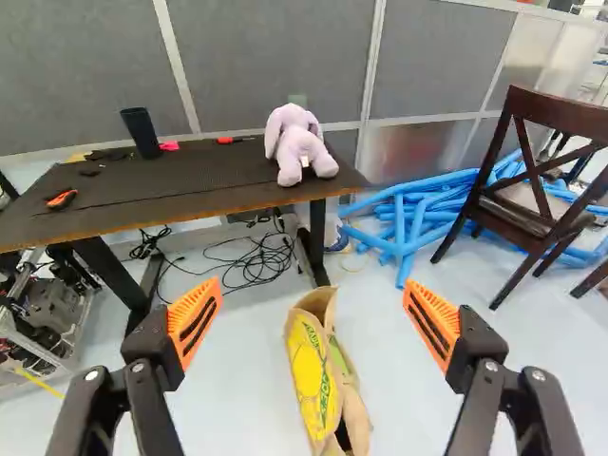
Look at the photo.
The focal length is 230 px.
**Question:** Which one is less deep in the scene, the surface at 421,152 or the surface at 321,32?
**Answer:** The surface at 321,32

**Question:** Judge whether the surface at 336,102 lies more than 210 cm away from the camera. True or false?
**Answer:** False

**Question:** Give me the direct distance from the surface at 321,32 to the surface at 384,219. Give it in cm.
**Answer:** 108 cm

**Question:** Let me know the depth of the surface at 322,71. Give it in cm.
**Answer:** 112 cm

